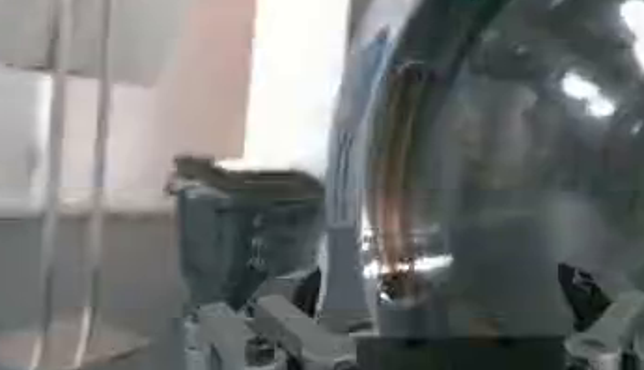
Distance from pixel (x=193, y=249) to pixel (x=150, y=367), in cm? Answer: ~40.7 cm
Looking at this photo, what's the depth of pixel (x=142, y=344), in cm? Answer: ~173.4 cm
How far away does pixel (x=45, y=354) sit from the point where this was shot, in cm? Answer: ~161.1 cm
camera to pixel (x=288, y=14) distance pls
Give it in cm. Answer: ~229.0 cm
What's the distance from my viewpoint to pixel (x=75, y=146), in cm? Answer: ~320.7 cm
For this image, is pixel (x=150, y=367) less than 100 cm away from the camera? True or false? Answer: False
